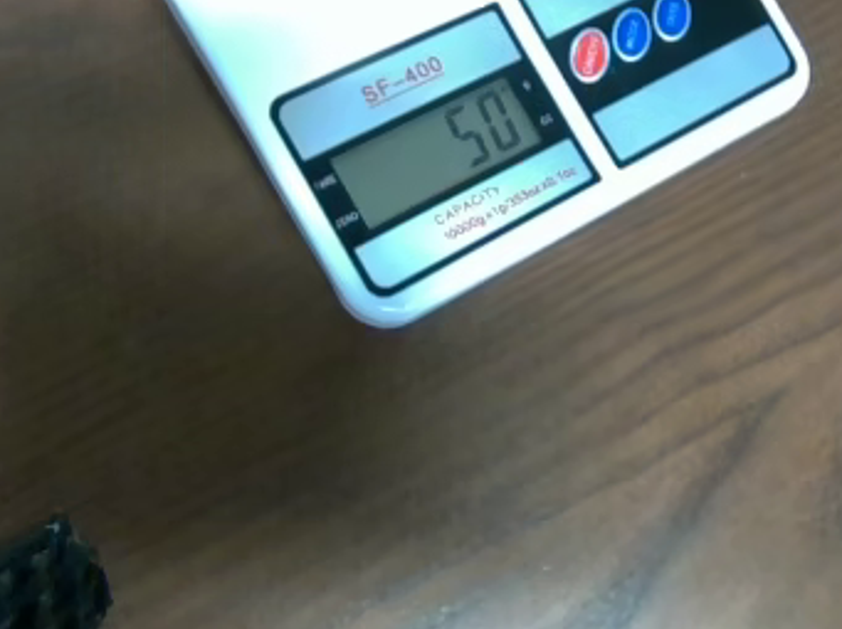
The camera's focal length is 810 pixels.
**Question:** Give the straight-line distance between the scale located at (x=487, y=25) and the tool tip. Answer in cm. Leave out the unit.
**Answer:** 15.5

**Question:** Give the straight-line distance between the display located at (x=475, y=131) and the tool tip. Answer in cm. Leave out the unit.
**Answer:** 13.3

